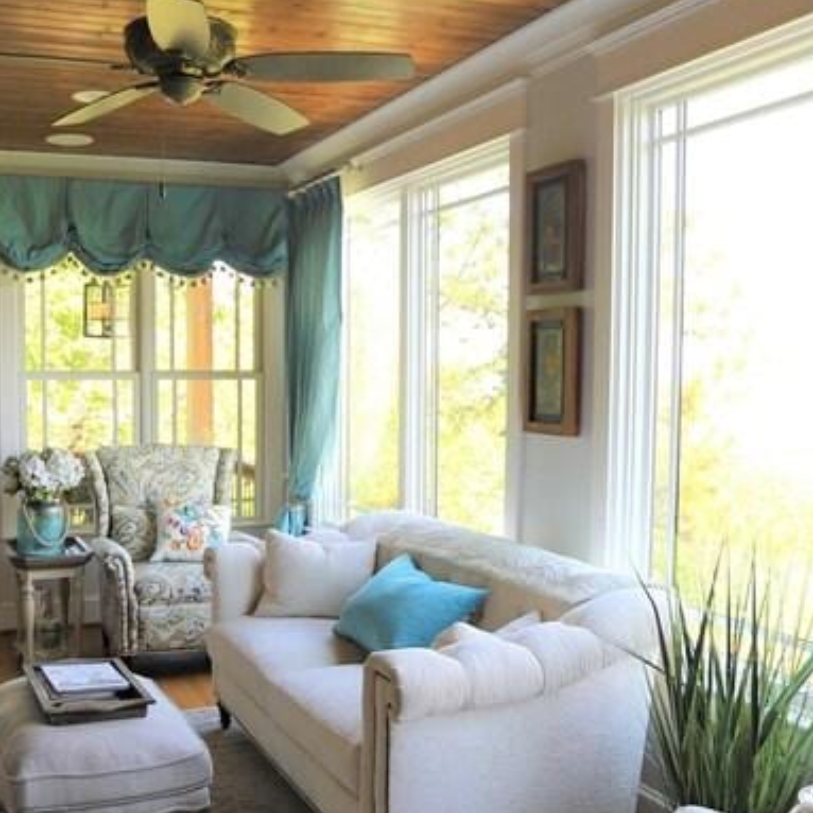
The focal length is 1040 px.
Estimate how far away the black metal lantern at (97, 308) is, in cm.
605.7
